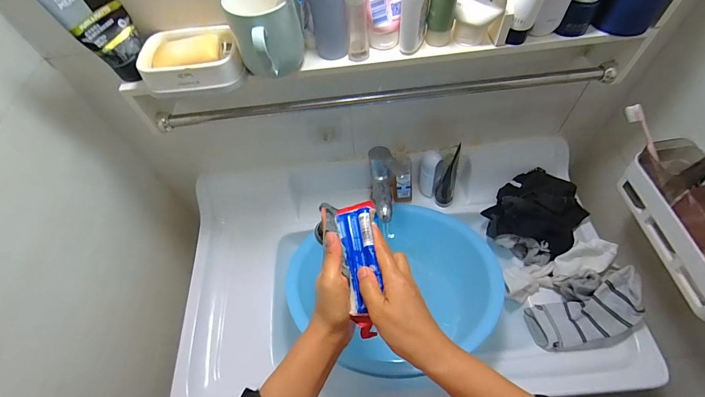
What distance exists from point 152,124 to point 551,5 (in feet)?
1.847

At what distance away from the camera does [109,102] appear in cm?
61.1

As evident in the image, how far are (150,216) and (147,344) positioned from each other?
250mm

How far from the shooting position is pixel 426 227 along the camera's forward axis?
27.37 inches

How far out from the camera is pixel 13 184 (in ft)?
1.407

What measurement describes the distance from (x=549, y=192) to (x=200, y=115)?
637mm

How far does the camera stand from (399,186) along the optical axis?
729mm

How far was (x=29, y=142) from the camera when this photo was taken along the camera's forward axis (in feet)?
1.487

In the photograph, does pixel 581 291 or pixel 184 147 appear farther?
pixel 184 147

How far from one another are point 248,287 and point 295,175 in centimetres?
25.3

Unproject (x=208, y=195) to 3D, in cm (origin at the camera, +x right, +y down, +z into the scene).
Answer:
(-31.8, -0.7, 74.2)

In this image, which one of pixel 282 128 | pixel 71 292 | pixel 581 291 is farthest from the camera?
pixel 282 128

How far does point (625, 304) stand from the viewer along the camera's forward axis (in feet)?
1.801

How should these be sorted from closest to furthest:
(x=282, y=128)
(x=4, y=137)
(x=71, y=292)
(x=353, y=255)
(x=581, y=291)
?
(x=353, y=255)
(x=4, y=137)
(x=71, y=292)
(x=581, y=291)
(x=282, y=128)

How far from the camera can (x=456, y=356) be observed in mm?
301

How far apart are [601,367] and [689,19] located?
1.853 ft

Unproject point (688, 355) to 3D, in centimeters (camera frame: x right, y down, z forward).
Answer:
(58.7, 27.4, 58.9)

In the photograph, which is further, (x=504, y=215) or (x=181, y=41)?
(x=504, y=215)

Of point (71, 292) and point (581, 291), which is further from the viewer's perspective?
point (581, 291)

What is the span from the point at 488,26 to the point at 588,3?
0.112 metres

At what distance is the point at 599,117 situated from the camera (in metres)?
0.703

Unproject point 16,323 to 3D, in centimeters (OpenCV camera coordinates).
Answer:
(-41.7, 15.5, 41.7)

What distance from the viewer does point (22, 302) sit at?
42.6 centimetres
